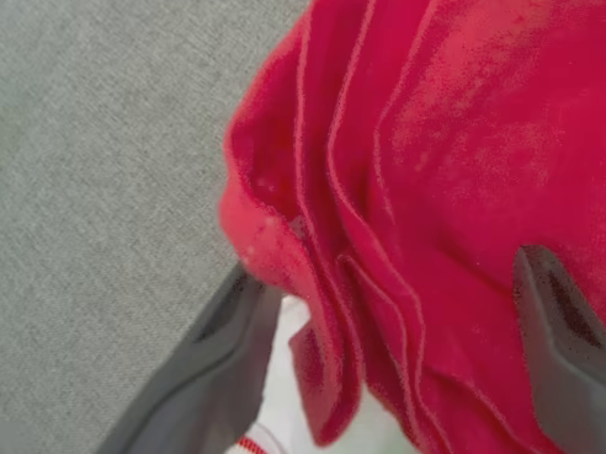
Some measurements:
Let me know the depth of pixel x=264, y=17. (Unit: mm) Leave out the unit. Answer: 192
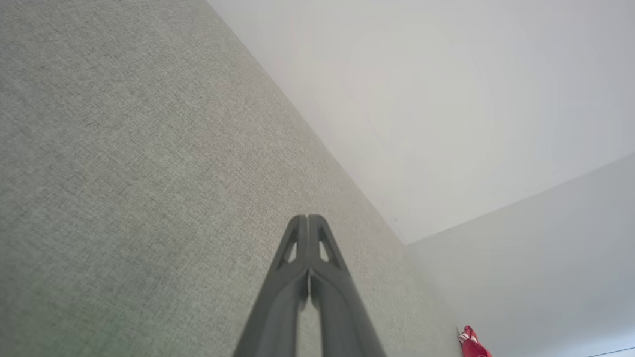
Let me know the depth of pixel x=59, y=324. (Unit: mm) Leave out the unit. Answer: 114
